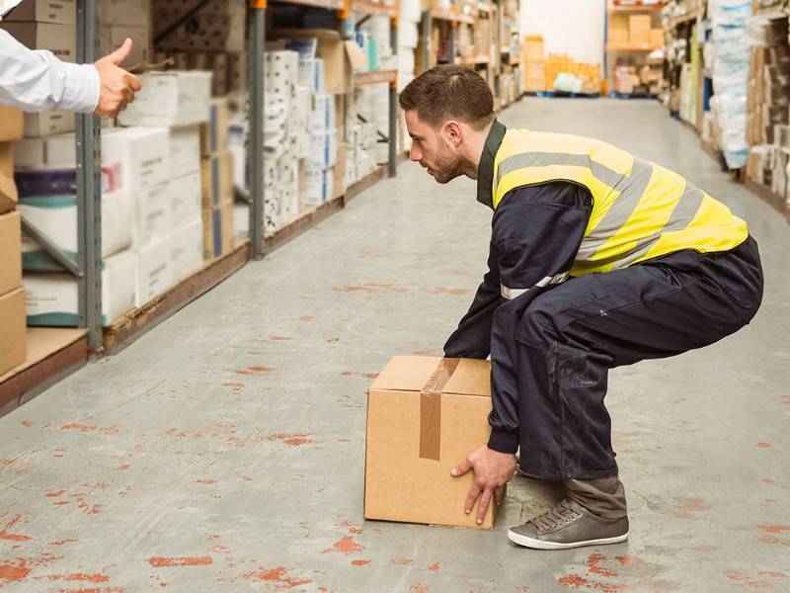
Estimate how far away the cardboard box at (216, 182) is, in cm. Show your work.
Edges: (216, 152), (218, 206)
True size: about 26.1 cm
Apparent size = sqrt((218 - 216)^2 + (206 - 152)^2) = 54 px
Focal length: about 1190 px
Distance = focal length * true size / apparent size = 1190 * 26.1 / 54 = 575.2 cm
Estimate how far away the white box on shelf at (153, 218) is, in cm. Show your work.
Edges: (167, 183), (133, 246)
True size: about 29.1 cm
Apparent size = sqrt((167 - 133)^2 + (246 - 183)^2) = 72 px
Distance = focal length * true size / apparent size = 1190 * 29.1 / 72 = 481.0 cm
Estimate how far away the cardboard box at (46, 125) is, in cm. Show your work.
Edges: (23, 124), (75, 124)
True size: about 18.5 cm
Apparent size = 75 - 23 = 52 px
Distance = focal length * true size / apparent size = 1190 * 18.5 / 52 = 423.4 cm
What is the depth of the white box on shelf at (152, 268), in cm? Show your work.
Edges: (167, 238), (137, 307)
True size: about 31.1 cm
Apparent size = sqrt((167 - 137)^2 + (307 - 238)^2) = 75 px
Distance = focal length * true size / apparent size = 1190 * 31.1 / 75 = 493.5 cm
